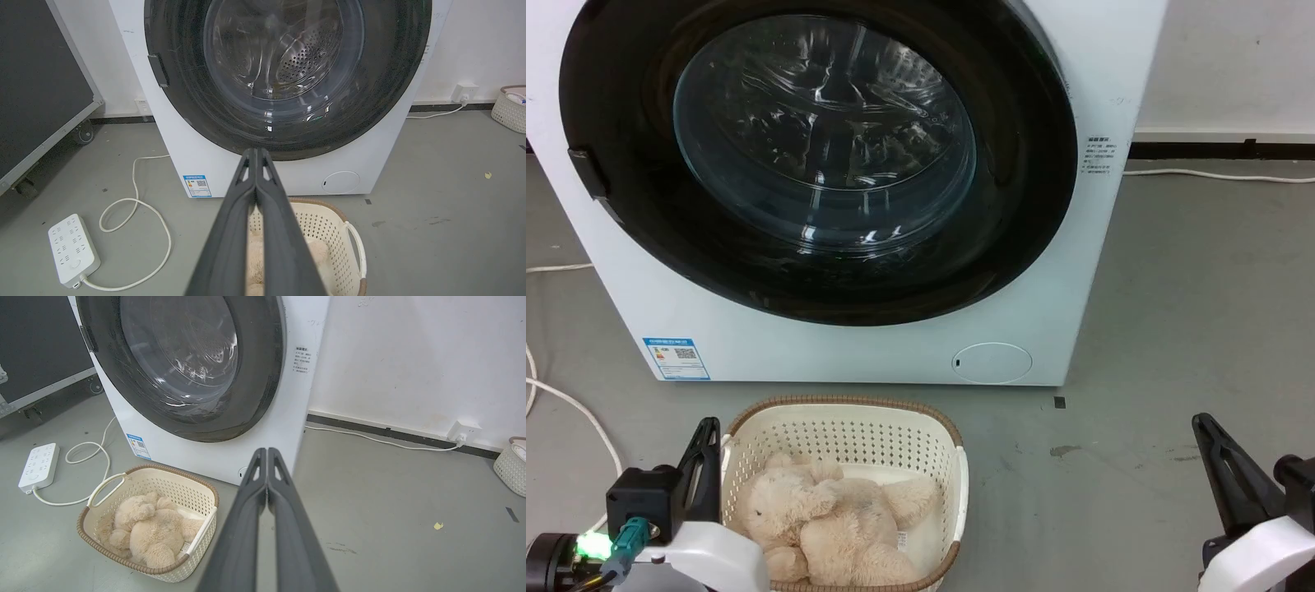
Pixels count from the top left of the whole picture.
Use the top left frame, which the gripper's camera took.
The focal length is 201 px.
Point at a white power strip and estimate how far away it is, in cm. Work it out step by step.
Position in the image: (72, 251)
Edge pixels: (54, 259), (93, 243)
Apparent size = √((93 − 54)² + (259 − 243)²) = 42 px
True size ≈ 10.9 cm
Distance = focal length × true size ÷ apparent size = 201 × 10.9 ÷ 42 = 52.2 cm
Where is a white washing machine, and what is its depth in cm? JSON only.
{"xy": [197, 161], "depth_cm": 56.2}
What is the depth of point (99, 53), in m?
0.926
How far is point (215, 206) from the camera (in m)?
0.676
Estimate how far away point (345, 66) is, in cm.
42.0
